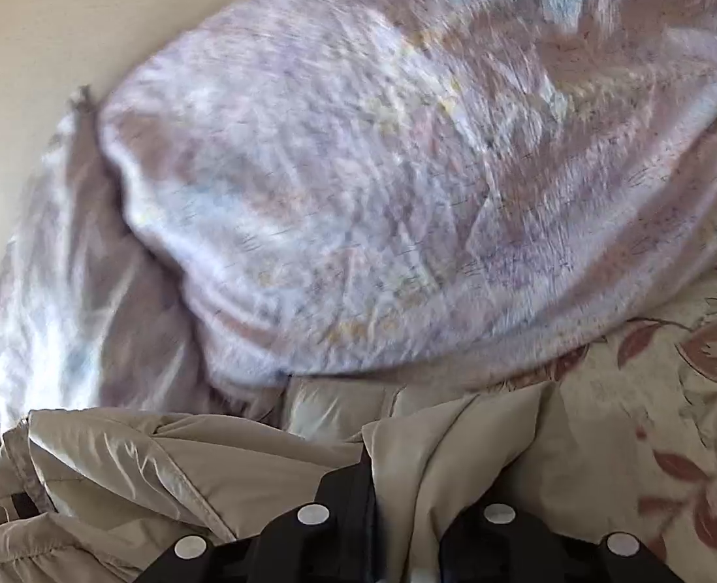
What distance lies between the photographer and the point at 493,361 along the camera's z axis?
24.6 cm

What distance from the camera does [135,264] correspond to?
0.311m

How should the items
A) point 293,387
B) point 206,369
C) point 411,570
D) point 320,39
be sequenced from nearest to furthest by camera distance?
point 411,570, point 320,39, point 293,387, point 206,369

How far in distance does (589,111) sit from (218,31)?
252 millimetres

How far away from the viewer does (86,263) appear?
29.7 centimetres

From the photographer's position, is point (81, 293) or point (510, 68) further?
point (81, 293)

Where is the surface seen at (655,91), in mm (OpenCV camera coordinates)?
(174, -130, 173)

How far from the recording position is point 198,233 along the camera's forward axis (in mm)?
264

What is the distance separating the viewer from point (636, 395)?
18.7cm

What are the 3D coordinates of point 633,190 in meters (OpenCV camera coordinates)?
(0.157, -0.064, 0.189)

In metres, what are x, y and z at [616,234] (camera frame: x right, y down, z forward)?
(0.149, -0.038, 0.198)

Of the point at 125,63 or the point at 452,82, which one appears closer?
the point at 452,82

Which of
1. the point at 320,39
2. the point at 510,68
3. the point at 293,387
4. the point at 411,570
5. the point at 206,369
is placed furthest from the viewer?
the point at 206,369

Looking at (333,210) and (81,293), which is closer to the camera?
(333,210)

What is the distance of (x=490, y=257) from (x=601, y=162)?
0.090 metres

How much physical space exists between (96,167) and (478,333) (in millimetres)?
353

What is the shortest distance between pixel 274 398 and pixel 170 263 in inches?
5.70

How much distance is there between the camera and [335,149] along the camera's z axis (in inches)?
8.70

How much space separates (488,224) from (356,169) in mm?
81

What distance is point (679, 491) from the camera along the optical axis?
136mm

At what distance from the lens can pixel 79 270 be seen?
0.298 metres

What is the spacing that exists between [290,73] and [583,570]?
26.5 cm

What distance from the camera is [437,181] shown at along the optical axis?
8.24 inches
